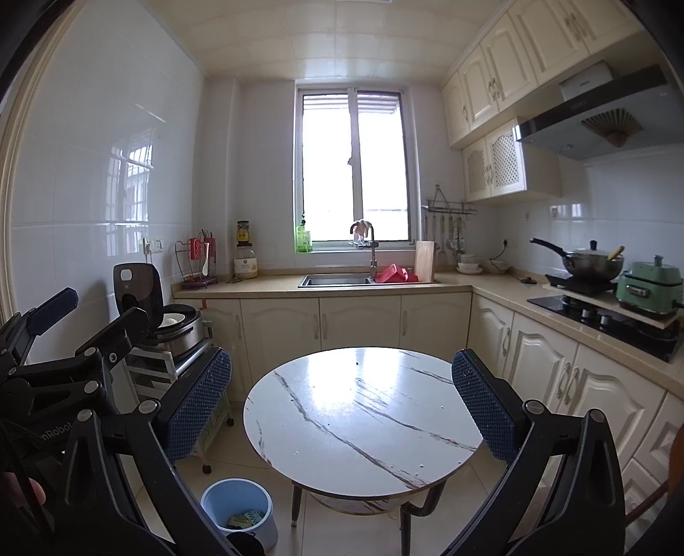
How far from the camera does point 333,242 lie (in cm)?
203.7

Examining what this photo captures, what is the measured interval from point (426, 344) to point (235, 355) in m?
1.12

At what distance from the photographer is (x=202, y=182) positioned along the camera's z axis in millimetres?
1708

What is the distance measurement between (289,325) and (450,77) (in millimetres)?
2326

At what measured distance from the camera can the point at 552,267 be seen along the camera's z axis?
1.31 metres

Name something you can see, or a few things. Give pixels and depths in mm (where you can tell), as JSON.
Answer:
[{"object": "green pot", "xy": [650, 287]}, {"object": "rice cooker", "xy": [171, 317], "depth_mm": 1059}, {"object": "sink", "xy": [338, 280]}, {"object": "light blue trash bin", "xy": [240, 511]}, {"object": "round marble table", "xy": [364, 411], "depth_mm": 538}, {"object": "pan", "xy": [594, 261]}]

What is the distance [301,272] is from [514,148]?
1.69 metres

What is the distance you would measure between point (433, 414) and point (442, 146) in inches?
81.51

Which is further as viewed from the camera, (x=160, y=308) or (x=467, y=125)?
(x=467, y=125)

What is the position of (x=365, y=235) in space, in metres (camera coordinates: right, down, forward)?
(0.182, -0.262, 1.749)

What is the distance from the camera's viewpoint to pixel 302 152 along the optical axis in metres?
2.01

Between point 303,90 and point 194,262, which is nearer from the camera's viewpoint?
point 194,262

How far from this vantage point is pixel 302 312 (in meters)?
1.40

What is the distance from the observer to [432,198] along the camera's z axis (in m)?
1.93

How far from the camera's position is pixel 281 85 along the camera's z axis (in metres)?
1.81

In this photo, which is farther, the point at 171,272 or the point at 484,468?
the point at 171,272

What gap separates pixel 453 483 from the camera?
858 mm

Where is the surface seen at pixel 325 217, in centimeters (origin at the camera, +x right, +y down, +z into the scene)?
(-9.8, -45.0, 204.8)
